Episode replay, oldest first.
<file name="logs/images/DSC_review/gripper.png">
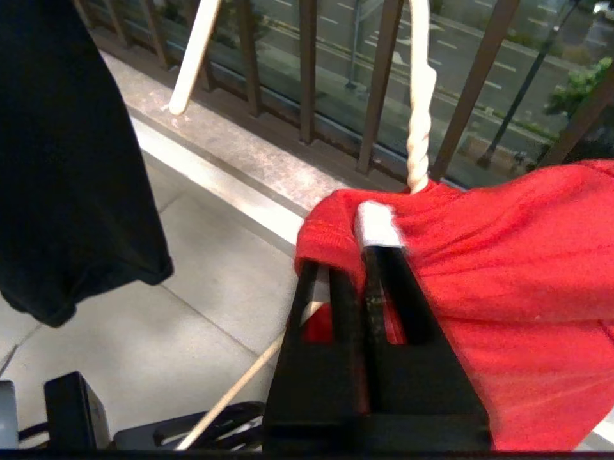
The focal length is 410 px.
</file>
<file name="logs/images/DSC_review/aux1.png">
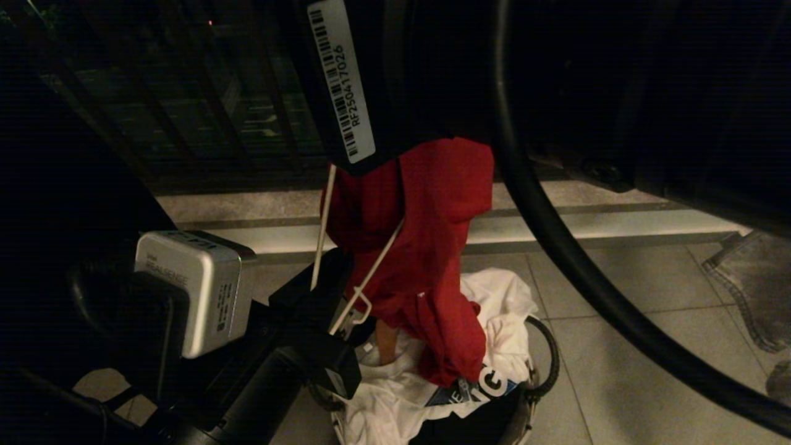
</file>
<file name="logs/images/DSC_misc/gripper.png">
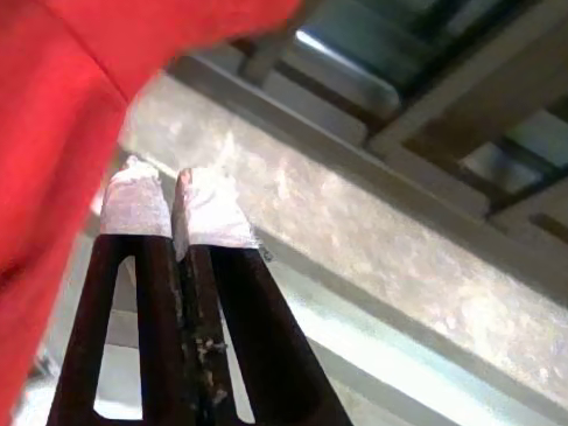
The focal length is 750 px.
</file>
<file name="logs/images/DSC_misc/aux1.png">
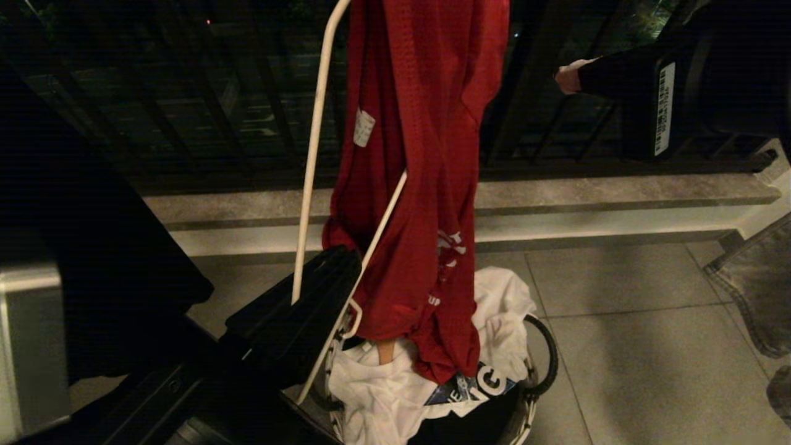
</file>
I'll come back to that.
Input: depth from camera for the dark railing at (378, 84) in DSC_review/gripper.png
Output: 60.4 centimetres
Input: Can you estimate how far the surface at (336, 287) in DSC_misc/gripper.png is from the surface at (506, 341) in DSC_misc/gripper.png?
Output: 16.8 centimetres
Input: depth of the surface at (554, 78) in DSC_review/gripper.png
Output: 48.5 centimetres
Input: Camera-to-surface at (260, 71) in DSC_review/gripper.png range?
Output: 80.1 centimetres
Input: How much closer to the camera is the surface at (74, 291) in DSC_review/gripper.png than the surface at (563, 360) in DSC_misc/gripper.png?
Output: 39.9 centimetres
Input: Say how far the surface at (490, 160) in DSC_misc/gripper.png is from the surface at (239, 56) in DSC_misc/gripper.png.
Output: 26.5 centimetres
